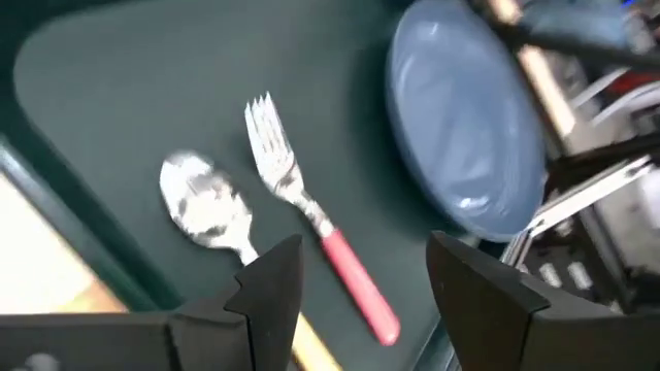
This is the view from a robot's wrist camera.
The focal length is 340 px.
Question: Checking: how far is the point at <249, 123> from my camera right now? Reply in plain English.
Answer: The distance between the camera and the point at <249, 123> comes out to 229 millimetres.

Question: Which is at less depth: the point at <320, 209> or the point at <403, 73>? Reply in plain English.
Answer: Between the point at <320, 209> and the point at <403, 73>, the lens is nearest to the point at <320, 209>.

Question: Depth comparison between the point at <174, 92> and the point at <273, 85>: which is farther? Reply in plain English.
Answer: Seen from the camera, of the point at <174, 92> and the point at <273, 85> the further one is the point at <273, 85>.

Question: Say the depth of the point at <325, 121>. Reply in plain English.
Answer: Along the camera's viewing axis, the point at <325, 121> is 277 millimetres out.

